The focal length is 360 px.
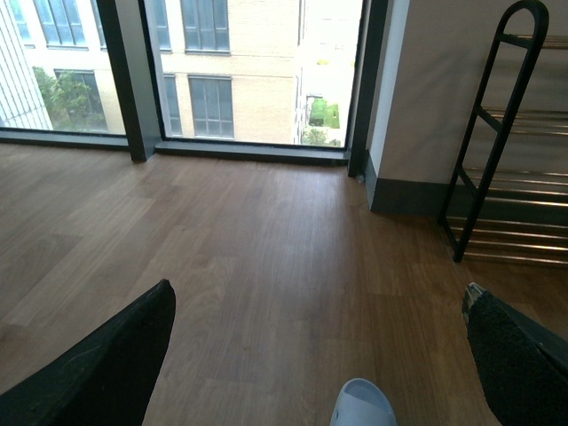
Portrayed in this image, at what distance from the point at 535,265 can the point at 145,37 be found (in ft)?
4.758

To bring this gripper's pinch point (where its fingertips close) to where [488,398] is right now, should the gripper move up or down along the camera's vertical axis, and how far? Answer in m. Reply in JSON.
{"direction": "down", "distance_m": 0.024}

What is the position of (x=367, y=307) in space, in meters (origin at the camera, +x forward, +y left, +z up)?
(0.745, -0.177, -0.189)

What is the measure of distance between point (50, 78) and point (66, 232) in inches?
36.54

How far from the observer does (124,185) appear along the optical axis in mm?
1201

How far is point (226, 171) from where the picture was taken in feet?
4.226

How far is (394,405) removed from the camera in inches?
22.73

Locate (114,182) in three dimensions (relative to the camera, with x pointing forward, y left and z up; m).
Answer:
(1.220, 0.584, 0.121)

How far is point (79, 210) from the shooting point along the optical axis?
106.2 cm

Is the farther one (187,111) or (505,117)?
(187,111)

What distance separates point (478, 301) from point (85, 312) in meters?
0.807

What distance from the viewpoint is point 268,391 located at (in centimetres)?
59.4

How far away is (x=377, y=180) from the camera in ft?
3.466

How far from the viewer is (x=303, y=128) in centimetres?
148.5

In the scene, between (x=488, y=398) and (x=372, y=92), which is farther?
(x=372, y=92)

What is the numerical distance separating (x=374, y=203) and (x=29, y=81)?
1547 millimetres

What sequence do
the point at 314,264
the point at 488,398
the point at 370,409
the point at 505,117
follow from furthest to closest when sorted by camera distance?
the point at 314,264
the point at 505,117
the point at 370,409
the point at 488,398

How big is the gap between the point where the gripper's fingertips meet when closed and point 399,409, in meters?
0.582

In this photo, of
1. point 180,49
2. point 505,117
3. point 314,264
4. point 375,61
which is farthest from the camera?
point 180,49

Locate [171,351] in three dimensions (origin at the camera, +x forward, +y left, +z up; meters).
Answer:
(0.652, 0.207, -0.248)

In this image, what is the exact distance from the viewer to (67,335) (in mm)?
683

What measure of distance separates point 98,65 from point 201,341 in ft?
4.269

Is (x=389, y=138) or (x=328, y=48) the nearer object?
(x=389, y=138)

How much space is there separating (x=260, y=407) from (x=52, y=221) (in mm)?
825

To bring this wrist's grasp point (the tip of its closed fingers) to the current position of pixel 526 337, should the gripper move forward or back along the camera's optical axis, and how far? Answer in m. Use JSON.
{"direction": "back", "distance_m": 0.027}

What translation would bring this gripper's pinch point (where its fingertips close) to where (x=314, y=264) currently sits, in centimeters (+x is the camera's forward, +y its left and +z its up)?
(75.6, -6.5, -9.1)

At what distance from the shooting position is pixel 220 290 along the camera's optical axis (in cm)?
78.2
